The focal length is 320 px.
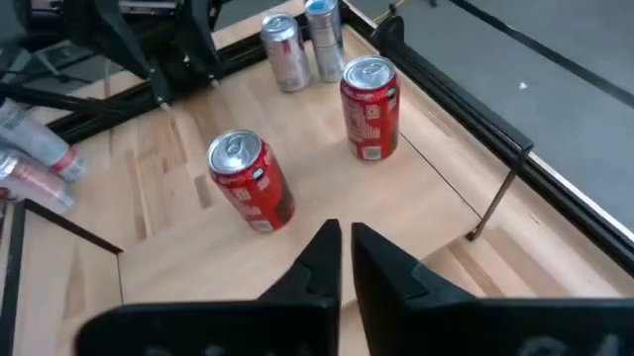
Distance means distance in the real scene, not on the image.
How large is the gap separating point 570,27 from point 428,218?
2.19 metres

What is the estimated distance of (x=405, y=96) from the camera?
0.55 m

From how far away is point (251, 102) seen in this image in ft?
1.97

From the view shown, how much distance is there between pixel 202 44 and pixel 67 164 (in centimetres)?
39.4

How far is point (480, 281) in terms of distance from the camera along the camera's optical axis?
0.36 metres

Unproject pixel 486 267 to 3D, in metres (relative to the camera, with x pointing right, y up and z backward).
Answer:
(0.190, -0.104, -0.370)

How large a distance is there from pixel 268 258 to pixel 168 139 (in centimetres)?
34.1

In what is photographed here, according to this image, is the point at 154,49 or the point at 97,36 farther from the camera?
the point at 154,49

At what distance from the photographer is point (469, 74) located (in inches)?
69.83

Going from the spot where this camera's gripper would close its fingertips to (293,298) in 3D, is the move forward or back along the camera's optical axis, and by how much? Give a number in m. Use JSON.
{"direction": "back", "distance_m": 0.051}

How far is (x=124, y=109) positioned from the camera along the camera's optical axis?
24.26 inches

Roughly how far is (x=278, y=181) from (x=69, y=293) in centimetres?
35.5

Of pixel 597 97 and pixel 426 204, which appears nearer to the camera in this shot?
pixel 426 204

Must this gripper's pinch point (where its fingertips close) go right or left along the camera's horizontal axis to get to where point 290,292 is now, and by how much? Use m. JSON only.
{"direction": "left", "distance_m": 0.017}

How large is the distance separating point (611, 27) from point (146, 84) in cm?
238.9

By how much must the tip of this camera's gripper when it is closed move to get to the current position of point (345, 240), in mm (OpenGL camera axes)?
(-5, 1, 21)

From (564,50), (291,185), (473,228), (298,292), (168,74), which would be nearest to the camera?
(298,292)

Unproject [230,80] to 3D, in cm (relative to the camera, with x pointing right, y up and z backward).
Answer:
(-18.9, 19.8, -64.9)

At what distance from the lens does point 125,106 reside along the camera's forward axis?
617 mm

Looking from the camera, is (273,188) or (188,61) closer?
(273,188)

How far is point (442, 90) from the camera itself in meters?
0.52

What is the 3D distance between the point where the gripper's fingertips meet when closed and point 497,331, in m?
0.07

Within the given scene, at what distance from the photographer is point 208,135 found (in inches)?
22.37

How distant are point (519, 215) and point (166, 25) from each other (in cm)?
60.5

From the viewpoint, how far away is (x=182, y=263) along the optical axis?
0.39 meters

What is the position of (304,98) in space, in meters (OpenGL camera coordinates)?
(-0.034, 0.145, -0.583)

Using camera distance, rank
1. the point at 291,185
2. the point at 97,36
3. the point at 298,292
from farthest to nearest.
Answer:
the point at 291,185, the point at 97,36, the point at 298,292
